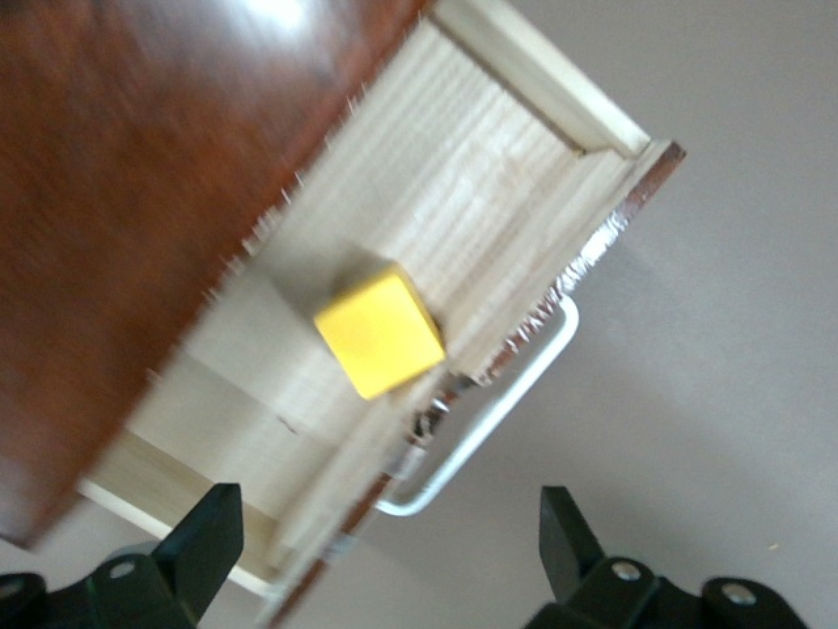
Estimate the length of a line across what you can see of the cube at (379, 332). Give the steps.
Physical size ≈ 5.7 cm
Endpoints: (352, 286), (408, 380)
Apparent size = √((408 − 352)² + (380 − 286)²) = 109 px
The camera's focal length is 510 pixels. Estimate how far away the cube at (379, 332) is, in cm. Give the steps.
Distance = focal length × physical size / apparent size = 510 × 5.7 / 109 = 26.7 cm
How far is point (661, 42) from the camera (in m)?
0.382
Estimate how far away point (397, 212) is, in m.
0.290
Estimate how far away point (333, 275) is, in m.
0.297
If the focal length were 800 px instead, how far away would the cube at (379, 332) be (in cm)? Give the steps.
Distance = focal length × physical size / apparent size = 800 × 5.7 / 109 = 41.8 cm
